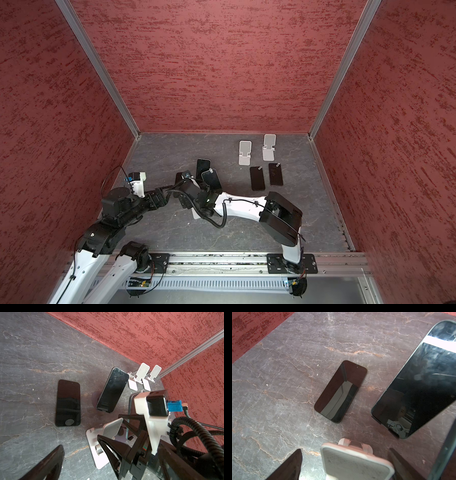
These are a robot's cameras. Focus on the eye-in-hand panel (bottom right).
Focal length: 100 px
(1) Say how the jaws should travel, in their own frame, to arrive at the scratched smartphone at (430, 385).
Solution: right: 11.3 centimetres, up: 4.4 centimetres, forward: 5.7 centimetres
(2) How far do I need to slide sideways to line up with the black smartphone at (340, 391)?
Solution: left: 0.3 centimetres
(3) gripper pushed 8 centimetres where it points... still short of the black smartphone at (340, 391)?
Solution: yes
